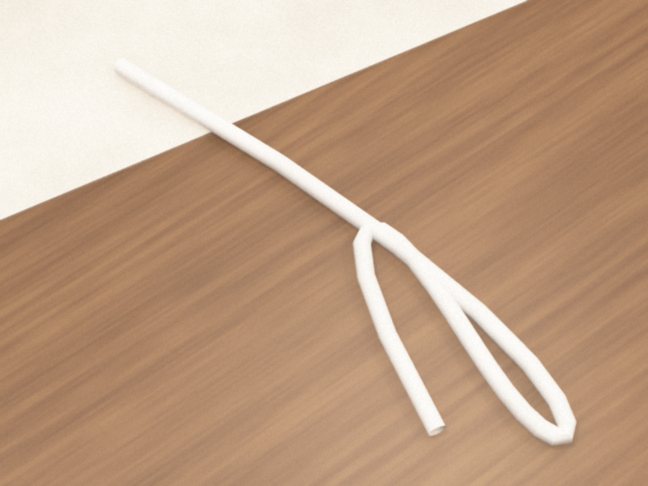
Query: From the camera, how far is the point at x=585, y=468? (Unit: inches) Number only.
Result: 13.1
Query: From the camera, how far is the point at x=152, y=91? (Unit: inches) Number only.
Result: 15.1
Query: From the camera, how far is the point at x=447, y=287? (Unit: inches) Number only.
Result: 13.8
